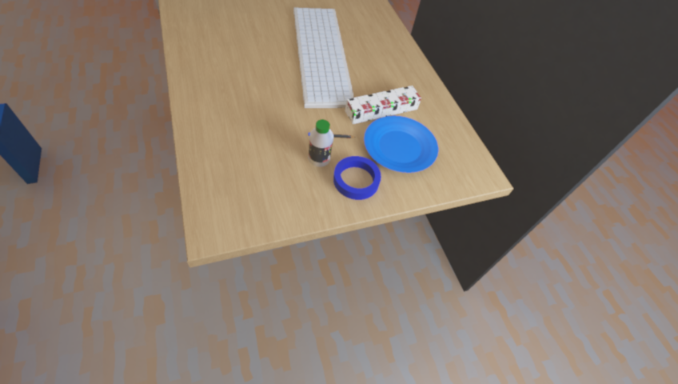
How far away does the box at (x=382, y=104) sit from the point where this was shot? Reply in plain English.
Measured from the camera, the box at (x=382, y=104) is 96.0 centimetres away.
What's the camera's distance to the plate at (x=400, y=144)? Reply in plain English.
The estimated depth of the plate at (x=400, y=144) from the camera is 94.0 centimetres.
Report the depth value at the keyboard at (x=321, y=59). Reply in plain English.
From the lens, the keyboard at (x=321, y=59) is about 107.1 centimetres away.
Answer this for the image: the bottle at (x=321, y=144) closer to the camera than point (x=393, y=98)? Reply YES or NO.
YES.
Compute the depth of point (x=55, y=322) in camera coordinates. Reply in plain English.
Point (x=55, y=322) sits 136.7 centimetres from the camera.
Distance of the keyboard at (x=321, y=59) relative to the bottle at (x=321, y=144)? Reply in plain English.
Between the bottle at (x=321, y=144) and the keyboard at (x=321, y=59), the distance is 36.9 centimetres.
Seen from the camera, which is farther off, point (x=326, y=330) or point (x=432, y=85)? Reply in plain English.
Between point (x=326, y=330) and point (x=432, y=85), the object deeper in the scene is point (x=326, y=330).
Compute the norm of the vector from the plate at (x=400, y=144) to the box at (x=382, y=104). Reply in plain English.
The vector from the plate at (x=400, y=144) to the box at (x=382, y=104) has a length of 11.2 centimetres.
